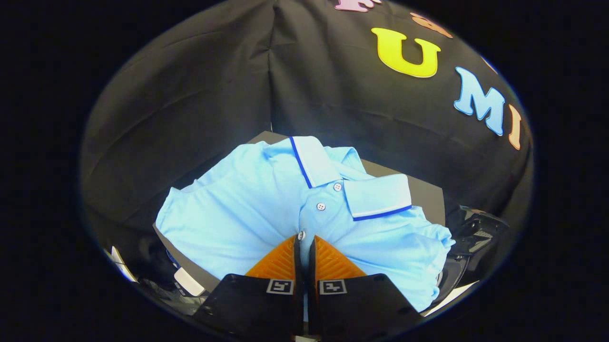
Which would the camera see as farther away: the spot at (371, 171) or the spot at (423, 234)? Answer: the spot at (371, 171)
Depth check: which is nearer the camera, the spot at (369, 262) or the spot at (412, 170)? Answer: the spot at (369, 262)
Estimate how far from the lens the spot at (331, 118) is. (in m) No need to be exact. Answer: 0.72 m
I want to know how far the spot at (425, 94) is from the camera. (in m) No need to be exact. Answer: 0.44 m
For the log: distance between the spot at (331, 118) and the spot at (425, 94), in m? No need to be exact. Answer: 0.50 m
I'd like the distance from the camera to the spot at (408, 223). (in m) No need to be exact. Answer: 0.14 m
